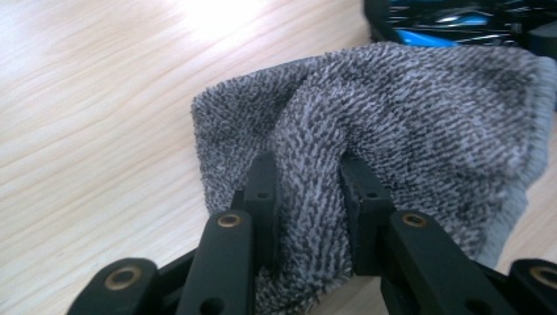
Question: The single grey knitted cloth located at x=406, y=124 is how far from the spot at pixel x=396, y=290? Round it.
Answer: 2 inches.

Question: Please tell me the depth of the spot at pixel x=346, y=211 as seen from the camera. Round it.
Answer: 3 inches.

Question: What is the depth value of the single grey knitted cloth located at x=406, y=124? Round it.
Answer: 3 inches.

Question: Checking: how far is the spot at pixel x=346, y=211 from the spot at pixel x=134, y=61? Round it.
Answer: 6 inches.

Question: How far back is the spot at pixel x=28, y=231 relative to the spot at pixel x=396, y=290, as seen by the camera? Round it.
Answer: 3 inches.

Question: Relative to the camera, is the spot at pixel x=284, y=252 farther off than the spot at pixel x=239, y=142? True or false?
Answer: False.

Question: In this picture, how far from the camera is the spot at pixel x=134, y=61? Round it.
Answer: 7 inches.

